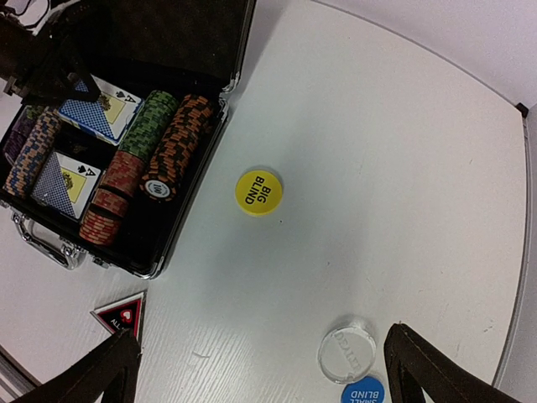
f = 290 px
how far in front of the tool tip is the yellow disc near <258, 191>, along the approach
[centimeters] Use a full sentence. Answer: Along the tool axis, the yellow disc near <258, 191> sits beyond the tool tip by 22.1 centimeters.
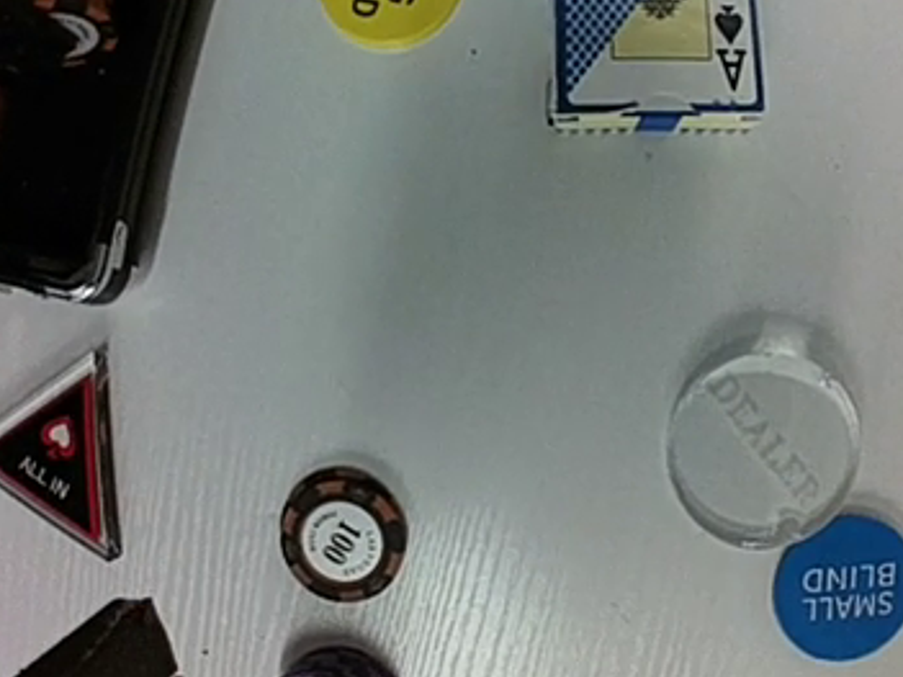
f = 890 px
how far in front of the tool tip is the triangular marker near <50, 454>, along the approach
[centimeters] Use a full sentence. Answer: Along the tool axis, the triangular marker near <50, 454> sits beyond the tool tip by 13.6 centimeters.
